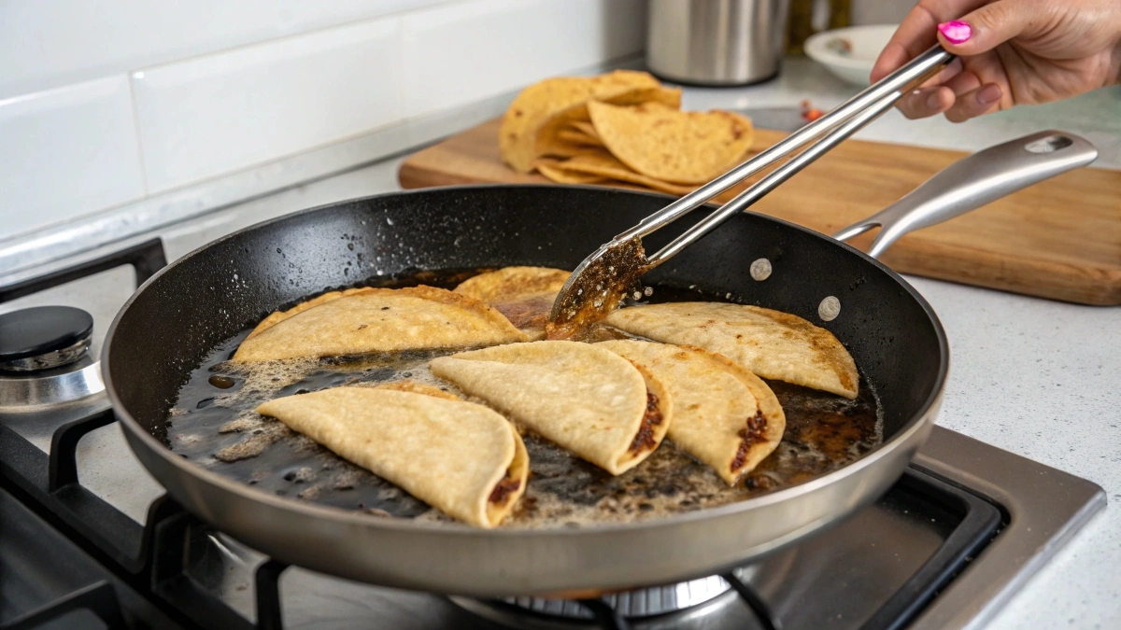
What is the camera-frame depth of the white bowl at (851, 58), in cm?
130.9
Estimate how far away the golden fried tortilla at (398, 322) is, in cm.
86.5
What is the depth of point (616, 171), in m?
1.066
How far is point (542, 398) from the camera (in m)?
0.789
